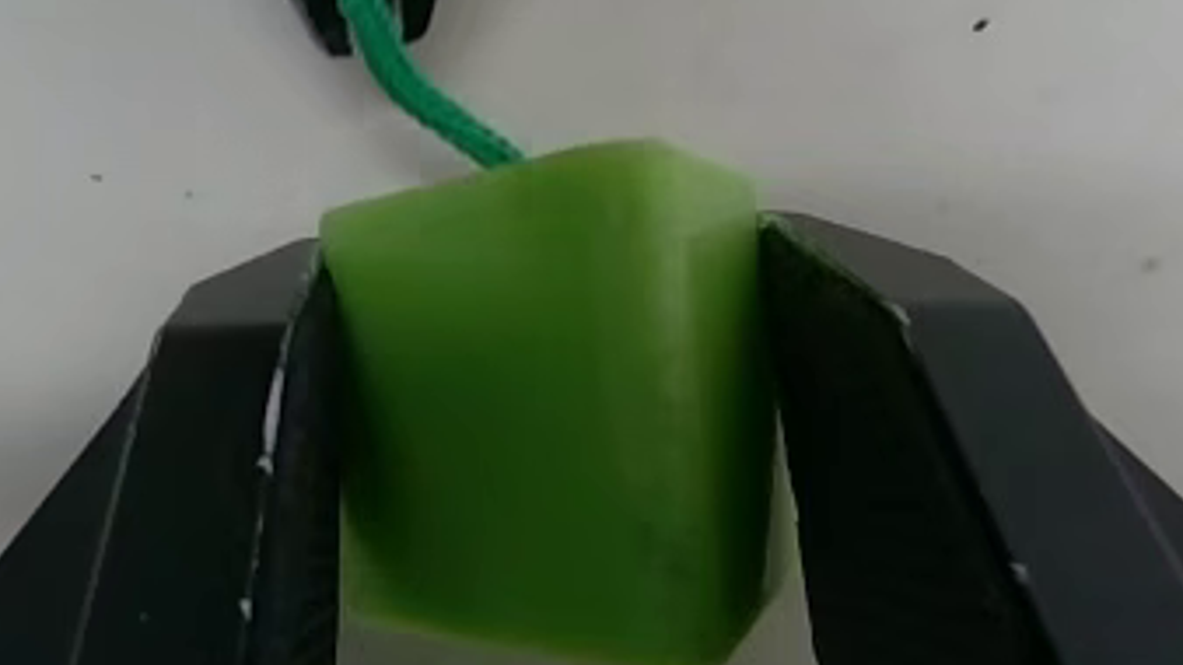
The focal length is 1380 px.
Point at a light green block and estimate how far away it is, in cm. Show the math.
Position in the image: (547, 393)
Edge pixels: (537, 162), (568, 655)
Apparent size = √((568 - 537)² + (655 - 162)²) = 494 px
Actual size ≈ 2.9 cm
Depth = focal length · actual size / apparent size = 1380 · 2.9 / 494 = 8.1 cm
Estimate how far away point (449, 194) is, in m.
0.087
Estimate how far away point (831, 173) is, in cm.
10.0
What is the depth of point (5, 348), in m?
0.100
